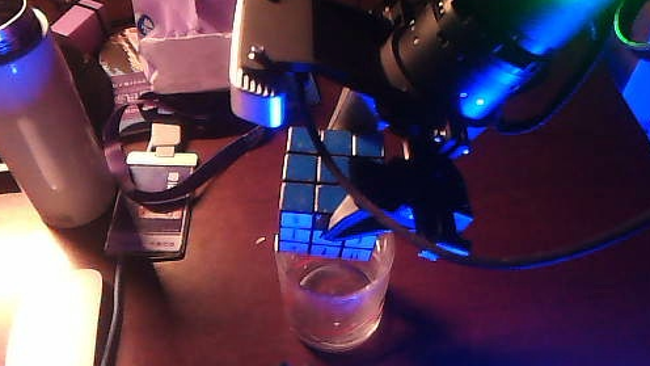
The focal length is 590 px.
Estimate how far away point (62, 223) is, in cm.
48.9
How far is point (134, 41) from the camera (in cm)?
63.2
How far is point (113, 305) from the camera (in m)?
0.449
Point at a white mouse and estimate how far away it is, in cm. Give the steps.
Pixel: (49, 365)
Edges: (8, 343), (93, 351)
Size in the image = sqrt((93 - 8)**2 + (351 - 343)**2) = 85 px
Physical size ~ 5.9 cm
Distance from the camera = focal length * physical size / size in the image = 590 * 5.9 / 85 = 41.0 cm
